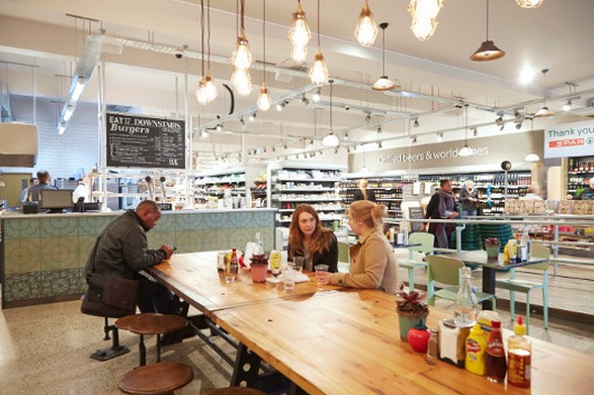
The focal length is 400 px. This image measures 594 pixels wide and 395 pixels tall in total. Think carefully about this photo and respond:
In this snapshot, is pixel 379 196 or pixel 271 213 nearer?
pixel 271 213

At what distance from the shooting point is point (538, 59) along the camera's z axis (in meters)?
7.64

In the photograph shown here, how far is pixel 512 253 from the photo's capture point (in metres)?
3.97

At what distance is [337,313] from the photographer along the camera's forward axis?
79.4 inches

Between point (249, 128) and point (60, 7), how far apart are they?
10.8m

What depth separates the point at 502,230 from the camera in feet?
20.6

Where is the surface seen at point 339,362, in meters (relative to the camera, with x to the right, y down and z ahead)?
(0.15, 0.59, 1.44)

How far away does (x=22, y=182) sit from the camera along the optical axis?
1228 cm

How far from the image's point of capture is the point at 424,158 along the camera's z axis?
14.7 meters

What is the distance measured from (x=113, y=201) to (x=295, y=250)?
12.0 meters

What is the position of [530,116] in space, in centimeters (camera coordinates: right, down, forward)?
(601, -208, 1040)

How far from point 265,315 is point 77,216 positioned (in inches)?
175

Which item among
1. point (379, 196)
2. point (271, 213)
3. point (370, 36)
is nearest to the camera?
point (370, 36)

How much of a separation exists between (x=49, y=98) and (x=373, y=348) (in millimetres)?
13286

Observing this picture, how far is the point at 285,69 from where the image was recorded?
23.6ft

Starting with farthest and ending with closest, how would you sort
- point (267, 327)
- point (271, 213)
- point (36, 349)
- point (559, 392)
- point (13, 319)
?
point (271, 213)
point (13, 319)
point (36, 349)
point (267, 327)
point (559, 392)

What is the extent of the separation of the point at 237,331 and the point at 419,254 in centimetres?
723

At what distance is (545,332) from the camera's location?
4.08m

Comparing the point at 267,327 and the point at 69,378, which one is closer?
the point at 267,327

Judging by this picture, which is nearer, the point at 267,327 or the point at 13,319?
the point at 267,327

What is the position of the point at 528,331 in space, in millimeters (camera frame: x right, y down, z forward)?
(2325, 1351, 4048)

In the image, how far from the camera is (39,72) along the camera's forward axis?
9387mm

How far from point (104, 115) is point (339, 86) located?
601cm
